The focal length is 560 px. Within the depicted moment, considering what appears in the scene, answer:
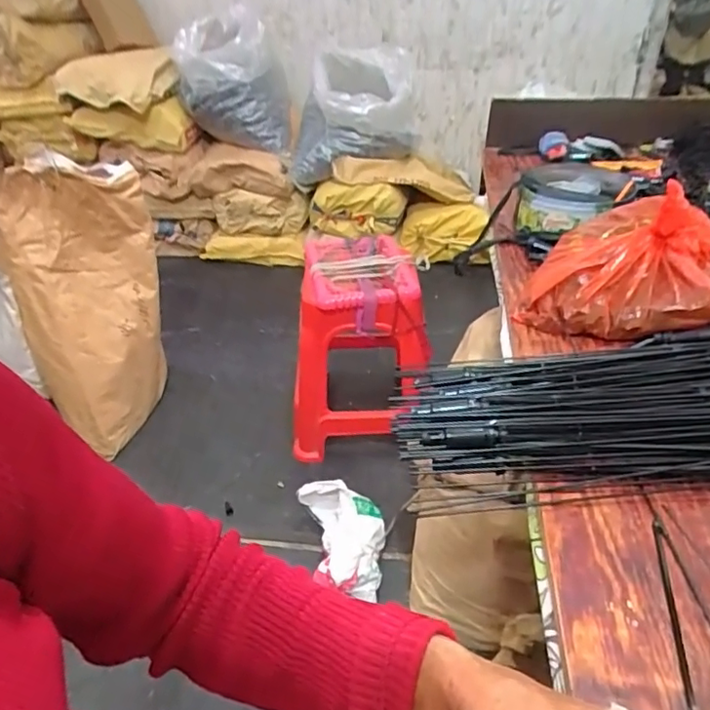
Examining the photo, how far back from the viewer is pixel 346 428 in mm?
1518

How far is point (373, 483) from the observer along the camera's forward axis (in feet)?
4.98

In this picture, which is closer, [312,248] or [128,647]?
[128,647]

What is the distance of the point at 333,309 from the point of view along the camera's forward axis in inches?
53.20

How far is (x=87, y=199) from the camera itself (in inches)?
53.69

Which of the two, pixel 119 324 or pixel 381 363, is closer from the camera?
pixel 119 324

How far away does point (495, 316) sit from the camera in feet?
3.73

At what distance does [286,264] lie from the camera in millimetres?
2503

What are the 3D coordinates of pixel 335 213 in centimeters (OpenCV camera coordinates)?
(-8.1, -60.6, 240.3)

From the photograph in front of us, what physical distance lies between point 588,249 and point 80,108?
2183 millimetres

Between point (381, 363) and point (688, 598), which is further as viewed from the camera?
point (381, 363)

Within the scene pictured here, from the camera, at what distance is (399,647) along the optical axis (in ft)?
0.92

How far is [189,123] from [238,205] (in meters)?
0.42

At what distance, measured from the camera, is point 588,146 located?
1292mm

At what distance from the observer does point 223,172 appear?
8.081 ft

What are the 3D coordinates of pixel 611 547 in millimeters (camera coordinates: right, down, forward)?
(214, 161, 469)

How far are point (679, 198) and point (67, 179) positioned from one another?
1283 millimetres

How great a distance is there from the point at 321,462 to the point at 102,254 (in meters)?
0.80

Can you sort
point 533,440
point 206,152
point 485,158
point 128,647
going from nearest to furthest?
point 128,647
point 533,440
point 485,158
point 206,152

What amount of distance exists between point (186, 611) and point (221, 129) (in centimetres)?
236.7

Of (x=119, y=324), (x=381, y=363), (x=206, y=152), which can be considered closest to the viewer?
(x=119, y=324)

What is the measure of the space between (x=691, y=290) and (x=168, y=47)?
2.37 meters

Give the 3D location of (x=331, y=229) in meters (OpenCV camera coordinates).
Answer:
(-0.102, -0.535, 2.403)
